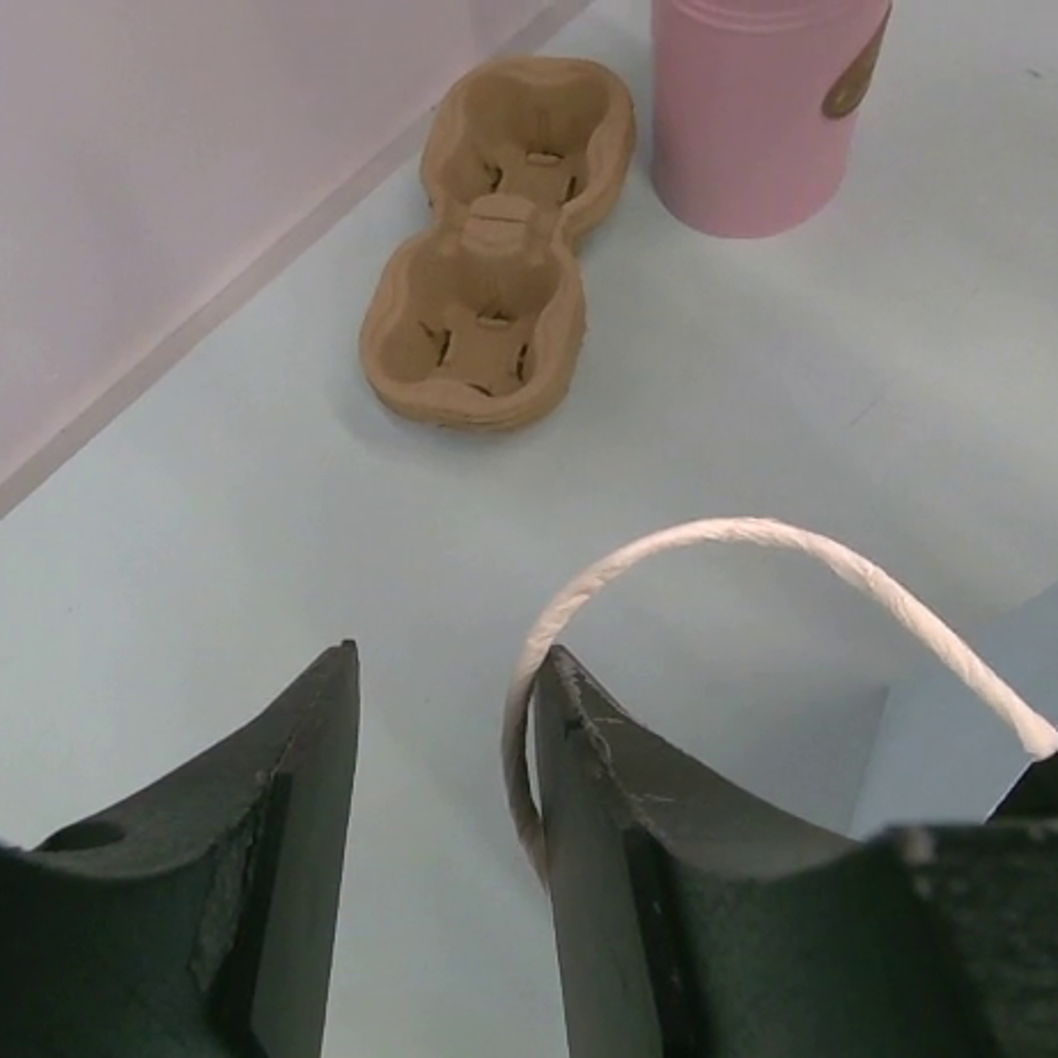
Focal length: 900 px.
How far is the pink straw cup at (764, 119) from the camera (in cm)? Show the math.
Real size ≈ 9.5 cm
Opposite edges: (655, 119), (854, 119)
Size in the image = 854 - 655 = 199 px
Depth = focal length * real size / size in the image = 900 * 9.5 / 199 = 43.0 cm
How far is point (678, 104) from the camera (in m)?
0.43
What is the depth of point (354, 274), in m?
0.54
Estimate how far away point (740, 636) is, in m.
0.43
